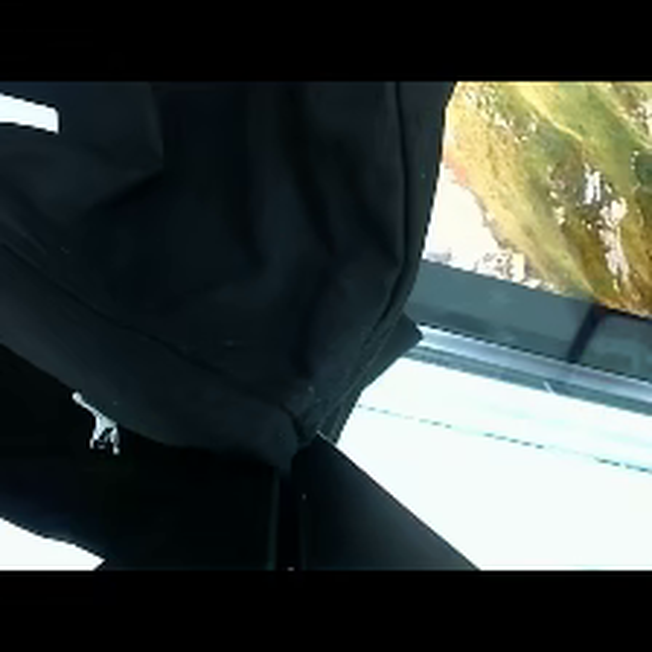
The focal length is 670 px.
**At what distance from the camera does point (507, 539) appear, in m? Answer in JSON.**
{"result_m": 0.474}

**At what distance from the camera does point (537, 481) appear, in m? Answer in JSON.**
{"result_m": 0.454}

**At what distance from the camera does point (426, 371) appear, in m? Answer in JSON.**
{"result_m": 0.417}

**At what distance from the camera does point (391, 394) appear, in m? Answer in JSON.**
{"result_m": 0.424}

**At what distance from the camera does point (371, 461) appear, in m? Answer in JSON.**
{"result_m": 0.445}

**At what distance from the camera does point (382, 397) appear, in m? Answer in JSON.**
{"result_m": 0.425}

